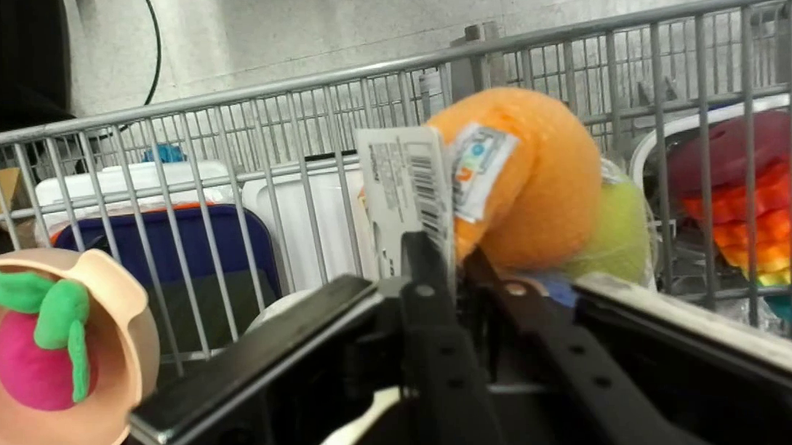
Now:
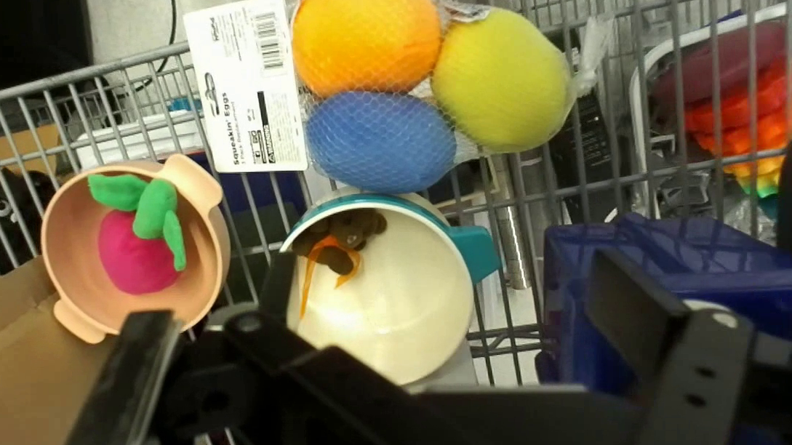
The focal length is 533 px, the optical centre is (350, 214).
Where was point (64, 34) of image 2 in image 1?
[38, 72]
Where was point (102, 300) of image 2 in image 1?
out of view
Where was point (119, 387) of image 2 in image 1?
on the gripper
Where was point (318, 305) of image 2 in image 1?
hidden
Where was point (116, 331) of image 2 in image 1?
out of view
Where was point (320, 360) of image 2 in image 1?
on the gripper
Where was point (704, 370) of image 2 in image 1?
on the gripper
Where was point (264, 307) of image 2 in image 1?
on the gripper
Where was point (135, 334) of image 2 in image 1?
on the gripper
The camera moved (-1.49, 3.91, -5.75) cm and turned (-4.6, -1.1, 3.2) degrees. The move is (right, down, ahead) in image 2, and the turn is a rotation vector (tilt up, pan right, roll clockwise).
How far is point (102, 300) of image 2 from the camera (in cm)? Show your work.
Match in image 1: out of view, so can't triangulate
Estimated depth ≈ 36.6 cm
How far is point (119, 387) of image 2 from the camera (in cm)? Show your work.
Match in image 1: it moves with the camera, so can't triangulate
Estimated depth ≈ 9.3 cm
